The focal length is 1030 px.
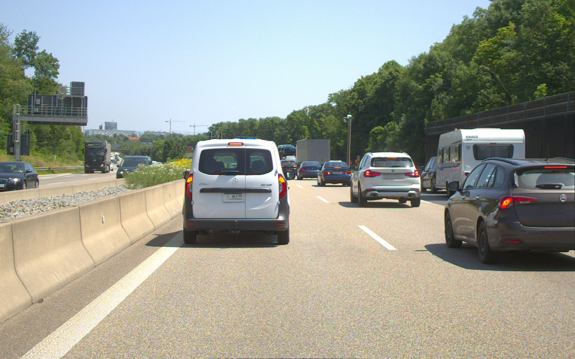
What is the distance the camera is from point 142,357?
24.6ft

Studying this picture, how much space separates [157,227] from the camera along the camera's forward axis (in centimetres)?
1950

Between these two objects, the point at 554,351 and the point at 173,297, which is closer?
the point at 554,351

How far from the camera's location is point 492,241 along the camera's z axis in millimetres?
14062

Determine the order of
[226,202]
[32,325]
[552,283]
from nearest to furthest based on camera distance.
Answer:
[32,325] < [552,283] < [226,202]

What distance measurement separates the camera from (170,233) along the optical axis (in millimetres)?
18900

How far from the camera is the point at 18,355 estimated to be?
24.7 ft

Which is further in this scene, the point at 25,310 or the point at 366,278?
the point at 366,278

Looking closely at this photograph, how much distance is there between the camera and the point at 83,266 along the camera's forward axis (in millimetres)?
12396

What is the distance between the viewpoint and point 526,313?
9792mm

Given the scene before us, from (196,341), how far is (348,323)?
5.32 feet

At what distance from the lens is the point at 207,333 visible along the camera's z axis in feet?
27.7

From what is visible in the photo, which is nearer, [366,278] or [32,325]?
[32,325]

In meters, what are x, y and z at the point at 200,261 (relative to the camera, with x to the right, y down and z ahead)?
(-1.19, 1.18, 14.24)

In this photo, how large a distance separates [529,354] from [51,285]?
17.0 ft

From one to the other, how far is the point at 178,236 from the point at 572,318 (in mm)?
9824

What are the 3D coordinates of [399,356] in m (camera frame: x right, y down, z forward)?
(0.86, 1.34, 7.68)

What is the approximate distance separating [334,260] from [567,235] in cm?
326

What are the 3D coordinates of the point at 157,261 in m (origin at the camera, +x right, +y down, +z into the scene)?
(-1.77, 1.17, 14.13)

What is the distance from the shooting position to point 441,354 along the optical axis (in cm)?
763

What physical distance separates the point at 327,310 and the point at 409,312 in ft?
2.61

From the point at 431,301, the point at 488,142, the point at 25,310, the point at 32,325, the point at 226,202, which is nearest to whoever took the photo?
the point at 32,325

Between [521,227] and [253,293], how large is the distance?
3.98 m
